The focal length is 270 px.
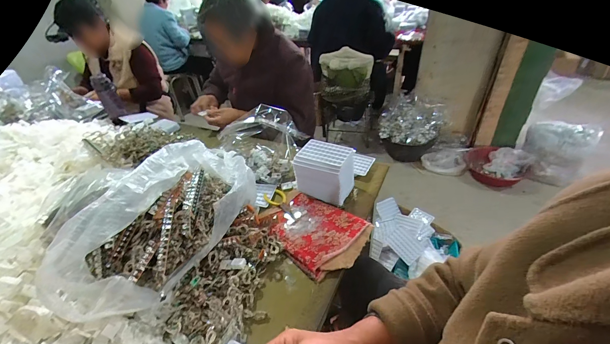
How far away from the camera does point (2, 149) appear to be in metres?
0.72

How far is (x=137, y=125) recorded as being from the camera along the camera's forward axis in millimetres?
1106

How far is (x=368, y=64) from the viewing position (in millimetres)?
1560

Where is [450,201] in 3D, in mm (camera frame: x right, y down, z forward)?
(838, 171, 1552)

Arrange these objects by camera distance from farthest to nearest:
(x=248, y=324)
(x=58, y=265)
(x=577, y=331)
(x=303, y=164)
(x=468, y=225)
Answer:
(x=468, y=225) > (x=303, y=164) > (x=248, y=324) > (x=58, y=265) > (x=577, y=331)

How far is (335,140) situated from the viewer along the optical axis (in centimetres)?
234.2

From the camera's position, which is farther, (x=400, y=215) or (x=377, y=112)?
(x=377, y=112)

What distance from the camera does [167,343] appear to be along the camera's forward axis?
44.5cm

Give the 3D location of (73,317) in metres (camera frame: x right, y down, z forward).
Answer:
(-0.329, 0.206, 0.382)

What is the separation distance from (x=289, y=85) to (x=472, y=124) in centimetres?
127.6

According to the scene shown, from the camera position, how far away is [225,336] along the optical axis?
17.31 inches

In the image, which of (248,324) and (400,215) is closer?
(248,324)

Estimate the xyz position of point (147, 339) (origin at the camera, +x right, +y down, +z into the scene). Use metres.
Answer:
(-0.256, 0.271, 0.437)

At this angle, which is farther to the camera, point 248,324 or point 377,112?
point 377,112

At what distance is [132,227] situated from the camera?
498mm

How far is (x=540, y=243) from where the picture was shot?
219 millimetres

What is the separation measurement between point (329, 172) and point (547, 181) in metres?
1.54

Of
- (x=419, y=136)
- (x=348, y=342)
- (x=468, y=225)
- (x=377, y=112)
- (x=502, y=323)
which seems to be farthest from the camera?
(x=377, y=112)

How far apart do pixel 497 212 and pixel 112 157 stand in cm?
176.6

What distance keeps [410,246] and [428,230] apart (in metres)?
0.11

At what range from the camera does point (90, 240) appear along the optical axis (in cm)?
39.7

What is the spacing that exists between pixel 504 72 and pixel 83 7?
2.06 meters

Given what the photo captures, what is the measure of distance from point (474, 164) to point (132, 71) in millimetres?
2015
